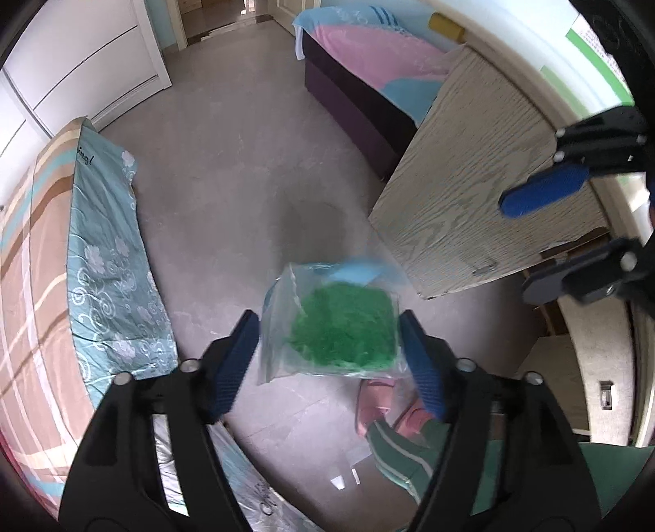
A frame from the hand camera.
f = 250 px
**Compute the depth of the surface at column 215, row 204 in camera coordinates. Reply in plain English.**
From the lens, the surface at column 215, row 204 is about 81cm away.

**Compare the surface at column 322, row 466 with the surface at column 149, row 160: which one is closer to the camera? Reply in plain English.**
Between the surface at column 322, row 466 and the surface at column 149, row 160, the one closer to the camera is the surface at column 322, row 466.

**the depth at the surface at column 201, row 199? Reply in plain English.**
From the lens, the surface at column 201, row 199 is about 81cm away.

